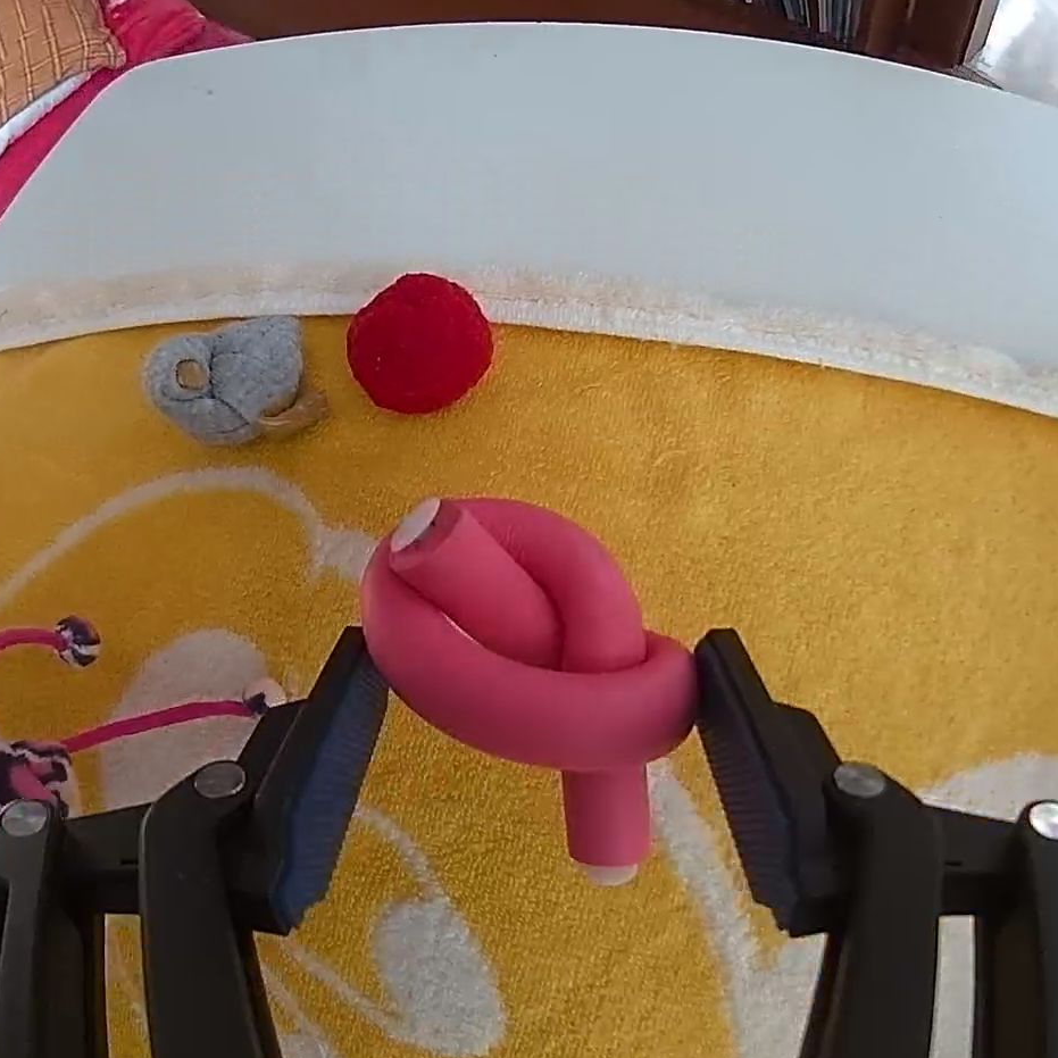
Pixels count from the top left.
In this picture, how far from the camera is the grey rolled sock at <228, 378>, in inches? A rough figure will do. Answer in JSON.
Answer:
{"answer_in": 7}
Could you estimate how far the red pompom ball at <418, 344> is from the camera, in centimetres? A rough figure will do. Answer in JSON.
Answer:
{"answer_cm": 19}
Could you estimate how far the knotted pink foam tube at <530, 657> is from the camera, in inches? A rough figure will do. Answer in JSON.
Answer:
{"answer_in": 4}
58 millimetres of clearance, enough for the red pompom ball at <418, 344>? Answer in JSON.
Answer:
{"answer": true}
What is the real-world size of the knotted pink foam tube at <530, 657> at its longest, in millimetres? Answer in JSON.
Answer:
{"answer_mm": 56}
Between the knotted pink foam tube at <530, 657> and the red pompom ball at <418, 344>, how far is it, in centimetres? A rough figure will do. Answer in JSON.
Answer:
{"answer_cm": 11}
